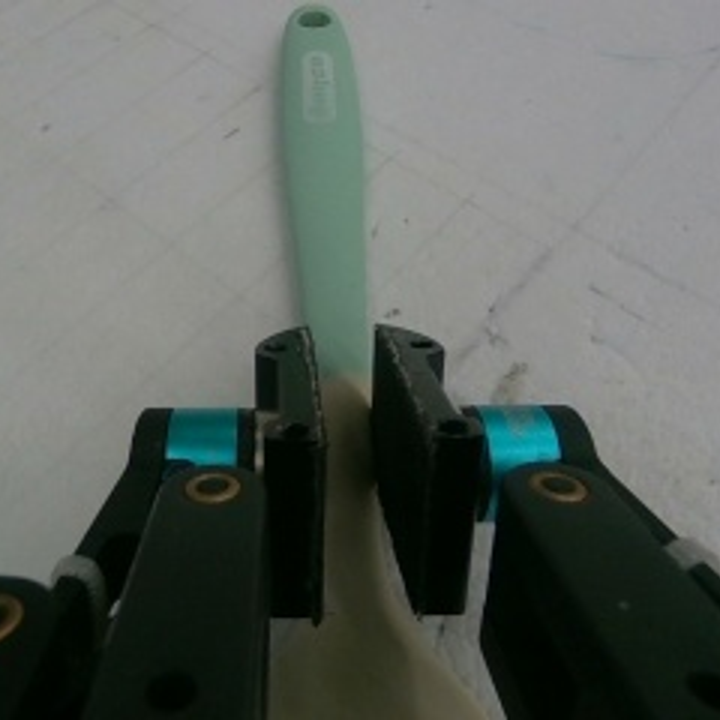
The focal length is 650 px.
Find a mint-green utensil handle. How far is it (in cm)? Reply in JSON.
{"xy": [322, 145], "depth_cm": 14.6}
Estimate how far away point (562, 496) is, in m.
0.066
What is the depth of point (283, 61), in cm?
16.2
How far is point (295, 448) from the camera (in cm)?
7.3
